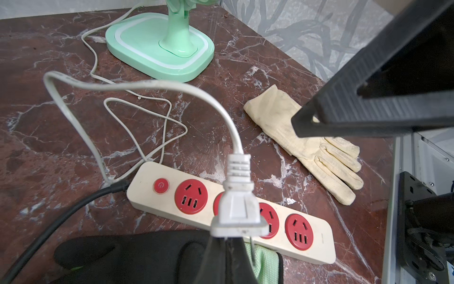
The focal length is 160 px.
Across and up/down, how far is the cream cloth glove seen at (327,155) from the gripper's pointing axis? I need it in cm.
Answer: 19.2 cm to the right; 7.1 cm down
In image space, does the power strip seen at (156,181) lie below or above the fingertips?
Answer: above
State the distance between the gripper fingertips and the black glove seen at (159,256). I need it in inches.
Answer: 4.3 in
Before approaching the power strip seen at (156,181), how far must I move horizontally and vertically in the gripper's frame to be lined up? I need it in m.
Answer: 0.077 m to the left; 0.031 m down
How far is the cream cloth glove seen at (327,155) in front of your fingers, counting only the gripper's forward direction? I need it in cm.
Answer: 19.7 cm
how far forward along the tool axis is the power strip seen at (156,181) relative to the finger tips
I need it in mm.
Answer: 78 mm
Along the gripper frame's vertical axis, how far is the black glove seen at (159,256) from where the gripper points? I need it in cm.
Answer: 8.0 cm down
